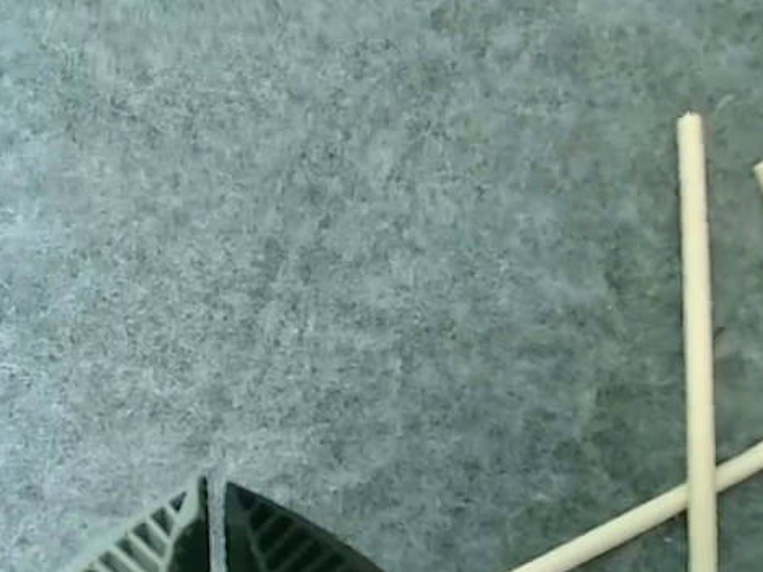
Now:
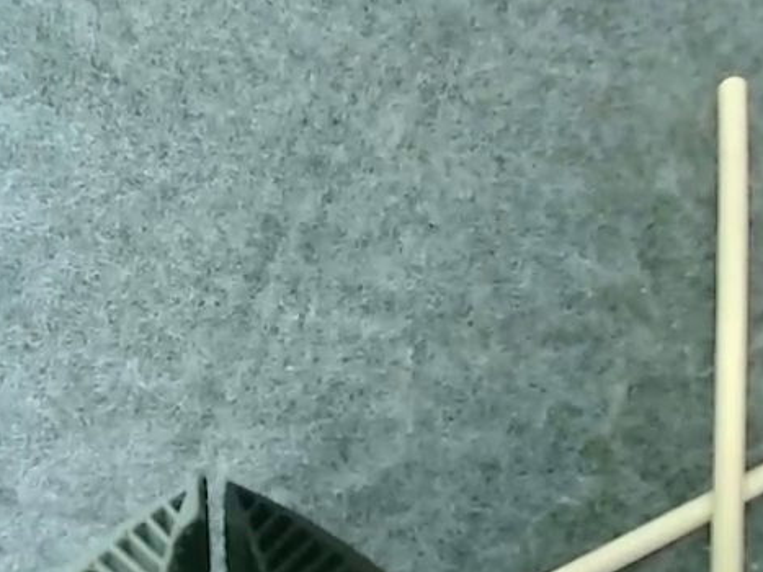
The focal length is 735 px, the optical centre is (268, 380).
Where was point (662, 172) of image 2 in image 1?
[624, 202]
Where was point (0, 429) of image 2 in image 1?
[28, 432]
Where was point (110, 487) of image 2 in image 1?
[127, 484]
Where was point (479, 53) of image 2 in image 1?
[459, 95]
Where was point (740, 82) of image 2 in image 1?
[697, 119]
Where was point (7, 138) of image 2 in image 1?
[35, 170]
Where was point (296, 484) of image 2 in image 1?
[296, 482]
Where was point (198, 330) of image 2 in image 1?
[207, 343]
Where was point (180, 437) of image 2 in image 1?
[191, 439]
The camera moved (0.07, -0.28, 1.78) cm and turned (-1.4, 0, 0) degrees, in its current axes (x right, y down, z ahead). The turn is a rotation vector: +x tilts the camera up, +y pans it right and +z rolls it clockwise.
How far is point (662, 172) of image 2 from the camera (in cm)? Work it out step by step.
Match in image 1: (624, 202)
Lens distortion: small
With the camera's turn undone = (624, 202) rotated by (1.4, 0, 0) degrees = (626, 183)
Parallax in x = 626 - 662 = -36 px
Pixels from centre = 626 - 268 = 358 px
Depth = (focal length · move right - pixels from centre · move ahead) / parallax = (735 · 0.07 - 358 · 1.78) / (-36) = (51.45 - 637.24) / (-36) = -585.79 / (-36) = 16.3 cm
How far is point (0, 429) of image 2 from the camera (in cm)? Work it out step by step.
Match in image 1: (28, 432)
Lens distortion: small
With the camera's turn undone = (28, 432) rotated by (1.4, 0, 0) degrees = (28, 414)
Parallax in x = 28 - 0 = 28 px
Pixels from centre = 28 - 268 = -240 px
Depth = (focal length · move right - pixels from centre · move ahead) / parallax = (735 · 0.07 - (-240) · 1.78) / 28 = (51.45 - (-427.2)) / 28 = 478.65 / 28 = 17.1 cm
